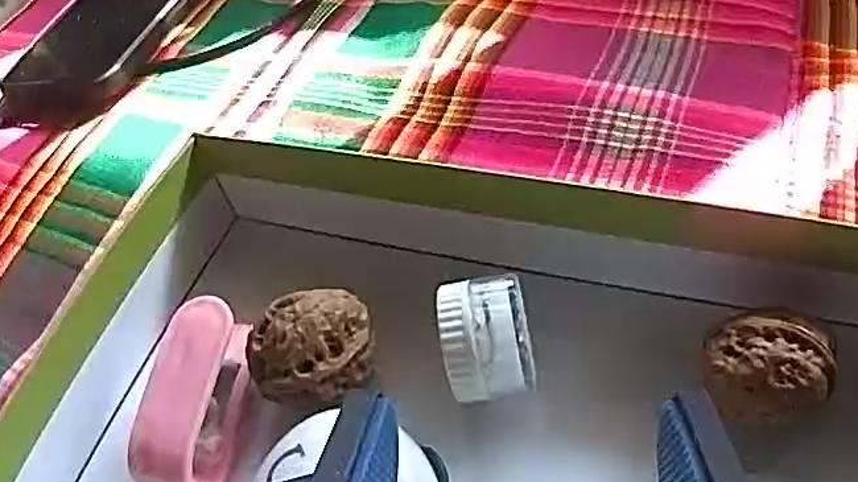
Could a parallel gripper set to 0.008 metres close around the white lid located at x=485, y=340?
No
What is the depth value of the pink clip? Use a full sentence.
The pink clip appears at a camera distance of 0.169 metres.
